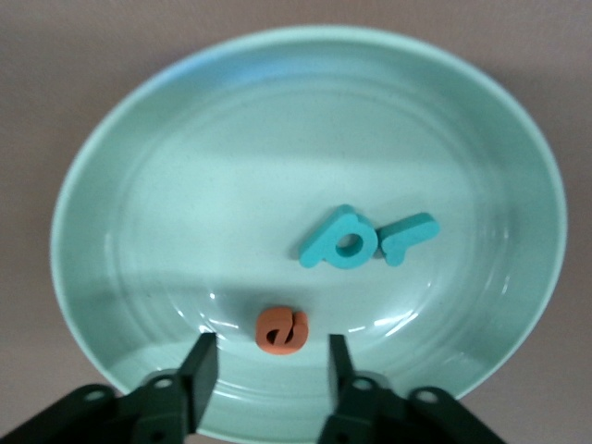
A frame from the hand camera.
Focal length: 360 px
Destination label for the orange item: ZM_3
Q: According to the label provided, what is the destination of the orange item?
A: ZM_3
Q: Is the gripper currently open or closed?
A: The gripper is open.
Q: Tell me how far into the scene the green plate located at (121,185) sits, measured from the camera. (in centimeters)
A: 13 cm.
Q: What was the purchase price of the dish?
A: The photo cannot show that.
Q: How far does the camera sit from the spot at (249,359)? (in centimeters)
A: 19 cm.
Q: Along the viewing direction, how far away is the spot at (157,56)? (in centimeters)
A: 12 cm.
Q: Which is the more faraway one, the spot at (452,333) or the spot at (216,18)?
A: The spot at (452,333).
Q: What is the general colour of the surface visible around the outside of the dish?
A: Brownish grey.
